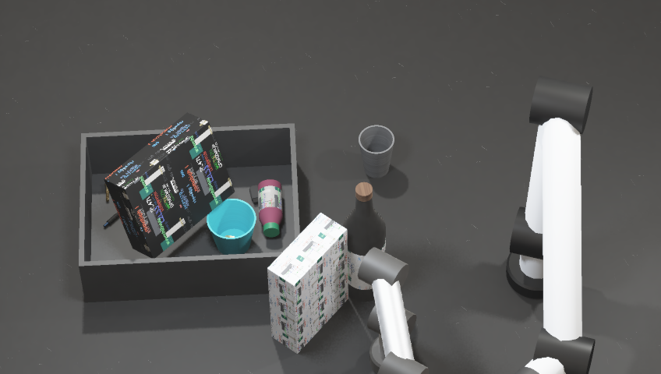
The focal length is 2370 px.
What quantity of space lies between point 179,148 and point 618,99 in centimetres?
90.9

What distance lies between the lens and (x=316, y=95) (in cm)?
463.7

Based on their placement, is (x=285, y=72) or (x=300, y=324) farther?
(x=285, y=72)

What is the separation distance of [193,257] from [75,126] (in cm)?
47.9

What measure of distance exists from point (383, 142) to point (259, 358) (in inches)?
19.88

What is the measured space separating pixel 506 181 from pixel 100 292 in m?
0.800

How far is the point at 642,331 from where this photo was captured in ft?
14.128

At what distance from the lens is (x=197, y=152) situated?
430.3 cm

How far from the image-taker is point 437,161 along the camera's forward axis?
453.8 centimetres

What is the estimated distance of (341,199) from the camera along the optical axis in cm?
448.9

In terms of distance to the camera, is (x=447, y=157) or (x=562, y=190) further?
(x=447, y=157)

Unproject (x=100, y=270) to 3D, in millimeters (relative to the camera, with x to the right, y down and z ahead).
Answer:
(-415, 151, 4280)

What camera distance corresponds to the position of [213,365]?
14.039 ft

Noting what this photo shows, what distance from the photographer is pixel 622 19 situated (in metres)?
4.739

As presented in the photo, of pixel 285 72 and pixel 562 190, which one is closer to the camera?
pixel 562 190

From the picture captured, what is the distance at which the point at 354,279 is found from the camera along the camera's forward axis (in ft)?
14.115

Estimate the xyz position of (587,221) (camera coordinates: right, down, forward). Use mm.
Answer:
(482, 65, 4451)
